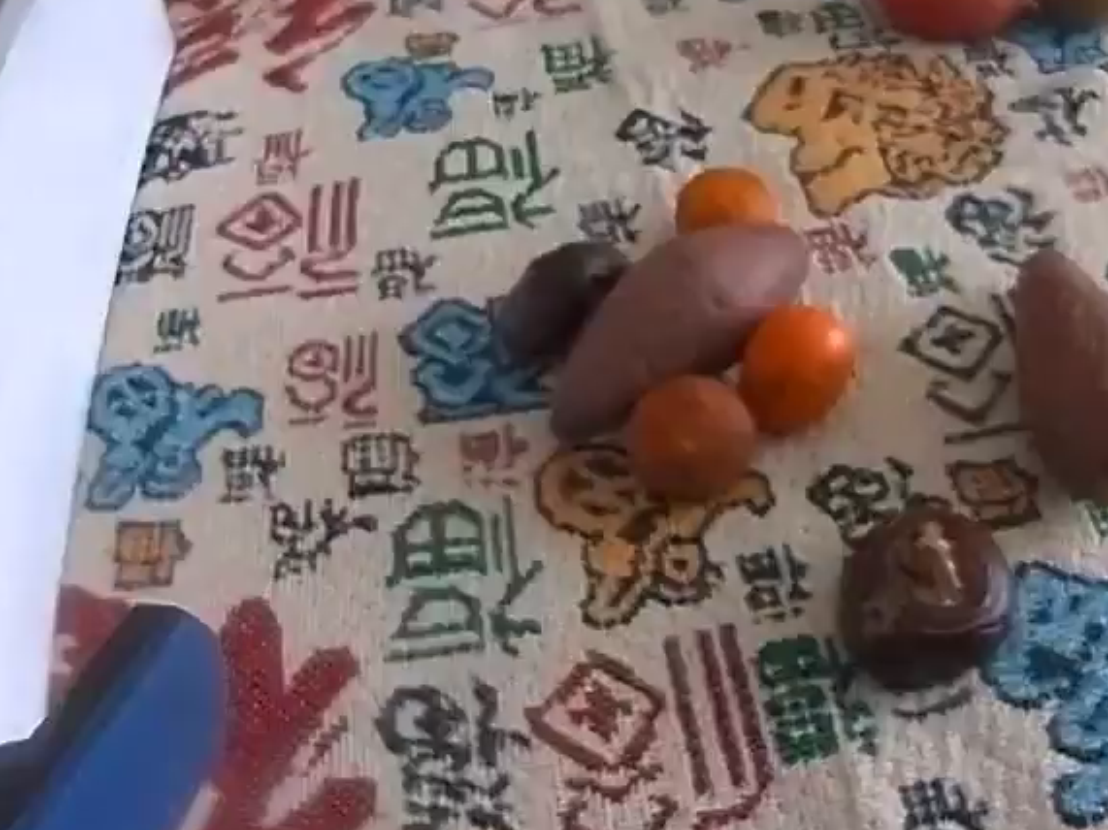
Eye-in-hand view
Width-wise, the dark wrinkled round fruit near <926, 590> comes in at forty-two millimetres.
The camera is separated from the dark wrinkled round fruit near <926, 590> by two hundred sixty millimetres.
